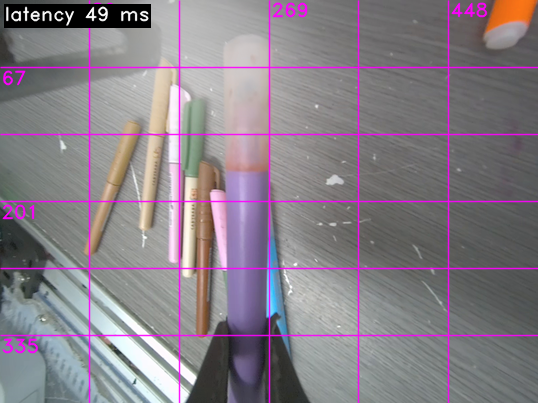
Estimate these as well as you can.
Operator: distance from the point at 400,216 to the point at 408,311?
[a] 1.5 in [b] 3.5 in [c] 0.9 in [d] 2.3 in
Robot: [d]
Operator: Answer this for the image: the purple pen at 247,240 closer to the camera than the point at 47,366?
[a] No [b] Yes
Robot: [b]
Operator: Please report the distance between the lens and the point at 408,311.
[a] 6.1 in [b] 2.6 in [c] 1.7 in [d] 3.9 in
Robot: [a]
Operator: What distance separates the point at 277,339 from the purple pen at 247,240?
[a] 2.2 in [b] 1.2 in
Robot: [b]
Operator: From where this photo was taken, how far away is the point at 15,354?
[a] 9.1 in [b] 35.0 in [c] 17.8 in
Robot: [a]
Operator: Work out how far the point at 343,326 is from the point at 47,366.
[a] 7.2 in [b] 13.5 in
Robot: [b]
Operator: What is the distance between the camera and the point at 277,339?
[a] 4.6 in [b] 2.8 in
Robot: [b]
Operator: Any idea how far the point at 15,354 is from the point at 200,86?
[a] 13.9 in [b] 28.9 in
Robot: [a]
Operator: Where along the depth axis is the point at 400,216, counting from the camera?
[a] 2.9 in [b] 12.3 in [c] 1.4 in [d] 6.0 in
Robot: [d]
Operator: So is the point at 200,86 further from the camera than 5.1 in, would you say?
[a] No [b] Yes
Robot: [b]
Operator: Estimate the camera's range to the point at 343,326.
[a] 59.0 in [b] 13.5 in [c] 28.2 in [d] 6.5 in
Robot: [d]
